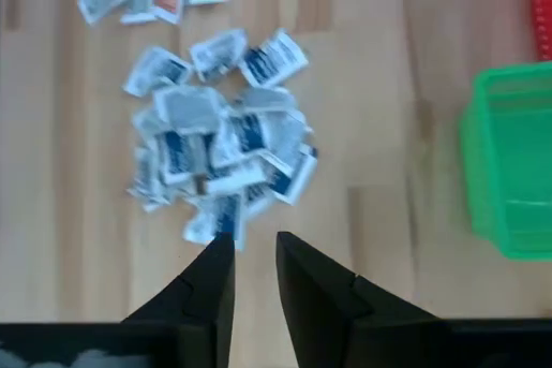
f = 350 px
To be level with the small white printed paper packet at (272, 60), the gripper must still advance 0.20m.
Along the tool axis, the green bin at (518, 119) sits beyond the tool tip by 0.16m.
Measured left/right from the fingertips, the green bin sits 0.20m right.
From the hand's current position, the small white printed paper packet at (272, 60) is to the right.
